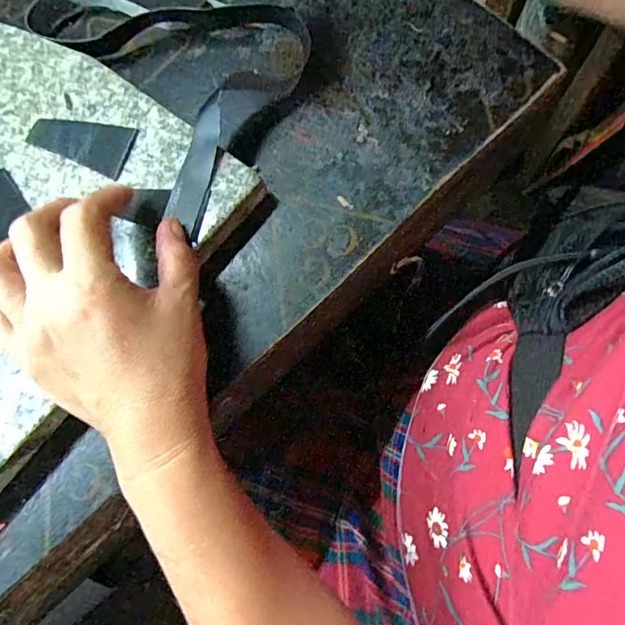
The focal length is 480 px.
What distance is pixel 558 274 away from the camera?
1.017ft

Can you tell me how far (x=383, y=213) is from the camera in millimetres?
278

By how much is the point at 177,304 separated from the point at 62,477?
0.12 m

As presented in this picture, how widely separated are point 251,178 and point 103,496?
192mm

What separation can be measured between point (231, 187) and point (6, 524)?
21.8cm

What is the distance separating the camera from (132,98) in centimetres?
29.5

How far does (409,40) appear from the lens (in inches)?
12.11

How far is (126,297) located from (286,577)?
0.15 meters

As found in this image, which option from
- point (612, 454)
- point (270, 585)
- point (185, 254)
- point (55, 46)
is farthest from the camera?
point (55, 46)

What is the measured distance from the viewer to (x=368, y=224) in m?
0.28

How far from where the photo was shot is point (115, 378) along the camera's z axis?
21.3cm

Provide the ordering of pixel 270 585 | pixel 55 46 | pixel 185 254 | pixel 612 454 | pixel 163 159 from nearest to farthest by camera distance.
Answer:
pixel 612 454, pixel 270 585, pixel 185 254, pixel 163 159, pixel 55 46

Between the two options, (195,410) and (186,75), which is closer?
(195,410)

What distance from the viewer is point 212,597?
20.9cm

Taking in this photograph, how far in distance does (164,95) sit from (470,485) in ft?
1.02

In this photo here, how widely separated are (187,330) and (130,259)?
67 millimetres

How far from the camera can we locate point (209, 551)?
0.686 ft

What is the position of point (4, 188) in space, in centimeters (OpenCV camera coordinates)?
(-18.4, -7.4, 28.6)

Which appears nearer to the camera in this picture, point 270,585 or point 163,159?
point 270,585

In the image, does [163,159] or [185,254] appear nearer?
[185,254]

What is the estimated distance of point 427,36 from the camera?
305 mm

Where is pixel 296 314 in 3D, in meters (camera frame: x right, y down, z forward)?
(-0.009, 0.001, 0.270)

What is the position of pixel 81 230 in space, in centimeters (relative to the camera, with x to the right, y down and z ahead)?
(-10.5, -3.7, 21.8)
